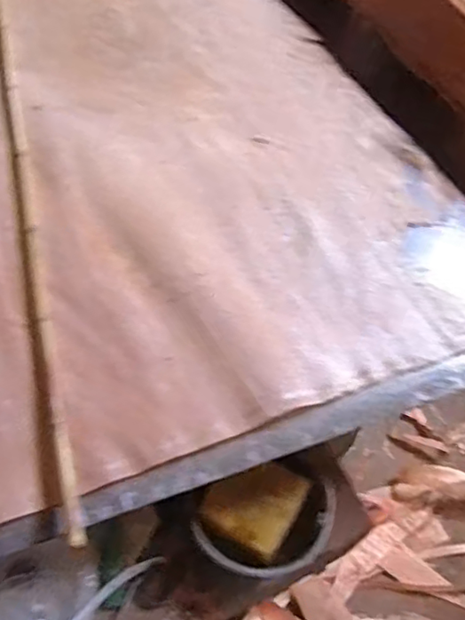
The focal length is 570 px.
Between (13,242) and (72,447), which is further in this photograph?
(13,242)

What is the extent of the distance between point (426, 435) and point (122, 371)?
42.34 inches

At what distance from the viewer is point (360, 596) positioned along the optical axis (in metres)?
1.305

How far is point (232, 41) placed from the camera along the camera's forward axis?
3.731ft

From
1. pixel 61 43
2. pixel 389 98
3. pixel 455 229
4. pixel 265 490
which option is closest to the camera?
pixel 265 490

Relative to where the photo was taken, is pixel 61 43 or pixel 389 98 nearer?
pixel 61 43

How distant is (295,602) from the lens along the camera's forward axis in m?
1.266

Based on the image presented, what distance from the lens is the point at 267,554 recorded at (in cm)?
72.9

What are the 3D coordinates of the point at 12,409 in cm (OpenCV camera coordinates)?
(-26.7, 12.1, 66.6)

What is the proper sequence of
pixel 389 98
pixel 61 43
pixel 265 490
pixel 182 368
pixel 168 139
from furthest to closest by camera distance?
1. pixel 389 98
2. pixel 61 43
3. pixel 168 139
4. pixel 265 490
5. pixel 182 368

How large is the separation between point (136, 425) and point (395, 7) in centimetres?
195.9

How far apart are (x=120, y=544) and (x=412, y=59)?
1884mm

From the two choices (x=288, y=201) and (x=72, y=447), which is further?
(x=288, y=201)

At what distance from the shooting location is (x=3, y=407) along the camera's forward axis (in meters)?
0.670

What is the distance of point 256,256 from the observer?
79.4 cm

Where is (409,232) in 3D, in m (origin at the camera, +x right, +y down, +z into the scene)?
(0.243, -0.108, 0.844)

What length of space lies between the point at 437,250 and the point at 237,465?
41.3 centimetres

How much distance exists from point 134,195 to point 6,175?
21.3 centimetres

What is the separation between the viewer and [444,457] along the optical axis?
1497mm

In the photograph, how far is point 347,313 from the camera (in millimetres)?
751

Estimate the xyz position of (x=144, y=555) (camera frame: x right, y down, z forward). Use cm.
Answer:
(-11.9, 32.8, 74.8)

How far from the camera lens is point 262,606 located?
125.3 centimetres

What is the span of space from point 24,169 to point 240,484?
586mm
